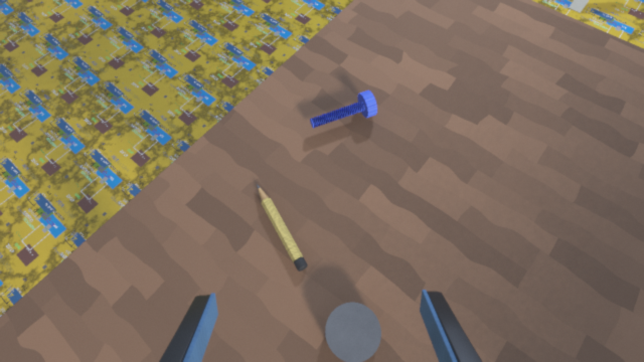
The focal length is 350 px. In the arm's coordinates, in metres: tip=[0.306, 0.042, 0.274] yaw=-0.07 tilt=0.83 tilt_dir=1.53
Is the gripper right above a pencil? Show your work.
Pencil: at (282, 231)
Spot straight below the gripper: (326, 328)
Offset right in the picture ≈ -0.040 m
Offset up in the picture ≈ 0.088 m
Picture right, in the arm's axes = (cos(yaw), sin(yaw)) = (cos(-0.07), sin(-0.07)) = (0.998, -0.070)
Picture up, in the arm's axes = (-sin(yaw), cos(yaw)) = (0.070, 0.998)
Move = offset right · picture right + offset up · picture up = -0.040 · (0.998, -0.070) + 0.088 · (0.070, 0.998) = (-0.034, 0.091) m
Goal = tip + move = (0.306, 0.042) + (-0.034, 0.091) = (0.272, 0.133) m
Length of the move = √((-0.034)² + 0.091²) = 0.097 m
Lined up (within 0.02 m)? 0.097 ≥ 0.02, so no
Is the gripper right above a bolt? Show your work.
Bolt: at (362, 107)
Spot straight below the gripper: (326, 328)
Offset right in the picture ≈ 0.046 m
Offset up in the picture ≈ 0.229 m
Picture right, in the arm's axes = (cos(yaw), sin(yaw)) = (cos(-0.07), sin(-0.07)) = (0.998, -0.070)
Picture up, in the arm's axes = (-sin(yaw), cos(yaw)) = (0.070, 0.998)
Move = offset right · picture right + offset up · picture up = 0.046 · (0.998, -0.070) + 0.229 · (0.070, 0.998) = (0.062, 0.225) m
Goal = tip + move = (0.306, 0.042) + (0.062, 0.225) = (0.368, 0.267) m
Length of the move = √(0.062² + 0.225²) = 0.233 m
Lined up (within 0.02 m)? 0.233 ≥ 0.02, so no
